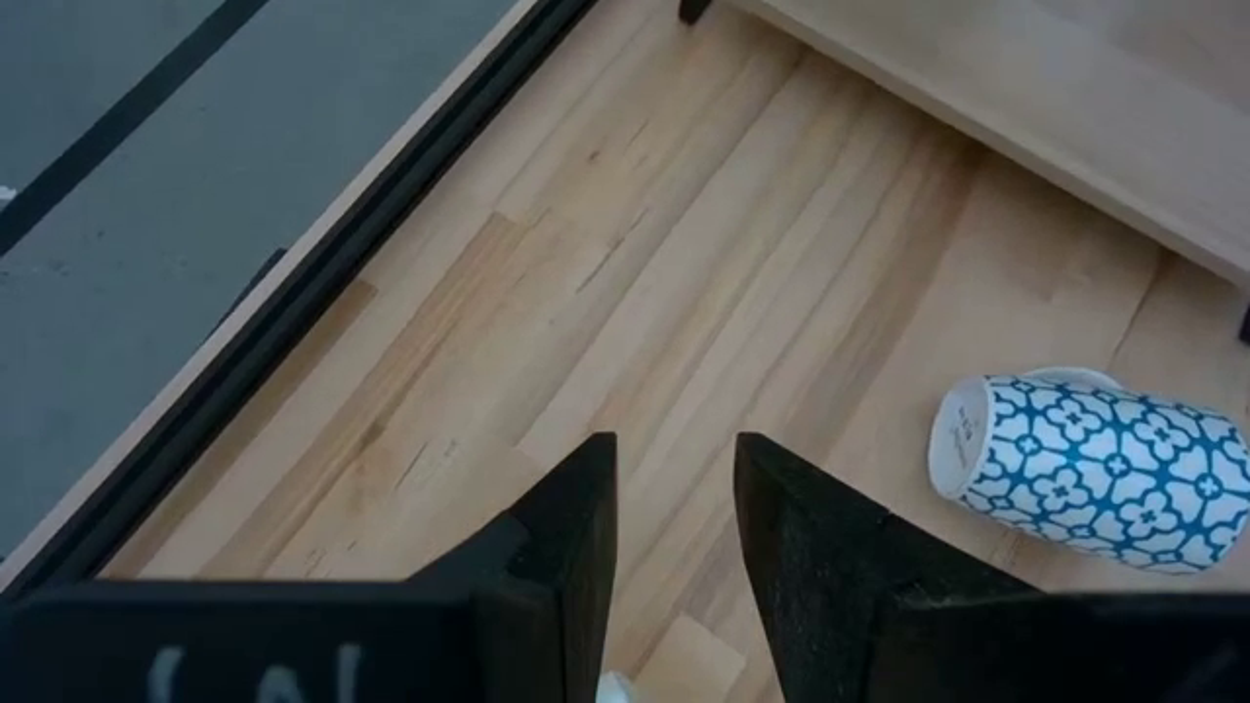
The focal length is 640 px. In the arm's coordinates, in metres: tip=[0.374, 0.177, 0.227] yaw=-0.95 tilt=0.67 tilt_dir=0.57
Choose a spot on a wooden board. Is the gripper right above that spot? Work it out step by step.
Wooden board: at (1096, 86)
Where the gripper would land: (633, 535)
Error right in the picture ≈ 0.266 m
Error up in the picture ≈ 0.244 m
Picture right, in the arm's axes = (cos(yaw), sin(yaw)) = (cos(-0.95), sin(-0.95)) = (0.582, -0.813)
Picture up, in the arm's axes = (-sin(yaw), cos(yaw)) = (0.813, 0.582)
Move = error right × picture right + error up × picture up = 0.266 × (0.582, -0.813) + 0.244 × (0.813, 0.582) = (0.353, -0.074) m
Target = tip + move = (0.374, 0.177) + (0.353, -0.074) = (0.727, 0.103) m
Length of the move = √(0.353² + (-0.074)²) = 0.361 m
Lined up (within 0.02 m)? 0.361 ≥ 0.02, so no
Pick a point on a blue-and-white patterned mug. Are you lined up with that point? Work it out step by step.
Blue-and-white patterned mug: at (1104, 467)
Where the gripper would land: (633, 535)
Error right in the picture ≈ 0.203 m
Error up in the picture ≈ 0.024 m
Picture right, in the arm's axes = (cos(yaw), sin(yaw)) = (cos(-0.95), sin(-0.95)) = (0.582, -0.813)
Picture up, in the arm's axes = (-sin(yaw), cos(yaw)) = (0.813, 0.582)
Move = error right × picture right + error up × picture up = 0.203 × (0.582, -0.813) + 0.024 × (0.813, 0.582) = (0.138, -0.151) m
Target = tip + move = (0.374, 0.177) + (0.138, -0.151) = (0.512, 0.026) m
Length of the move = √(0.138² + (-0.151)²) = 0.205 m
Lined up (within 0.02 m)? 0.205 ≥ 0.02, so no
